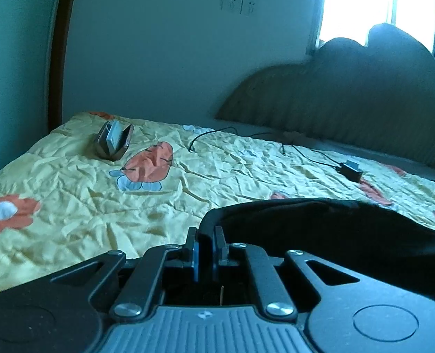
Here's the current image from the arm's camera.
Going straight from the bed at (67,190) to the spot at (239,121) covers 92.2 cm.
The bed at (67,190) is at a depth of 34.7 cm.
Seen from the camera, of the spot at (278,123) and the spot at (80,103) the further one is the spot at (278,123).
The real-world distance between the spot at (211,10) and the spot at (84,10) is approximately 56.4 cm.
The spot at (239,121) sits 116.4 cm from the camera.
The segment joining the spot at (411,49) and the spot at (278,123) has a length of 105.8 cm.
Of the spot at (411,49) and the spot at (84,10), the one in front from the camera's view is the spot at (84,10).
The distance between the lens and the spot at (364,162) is 89.8 cm.
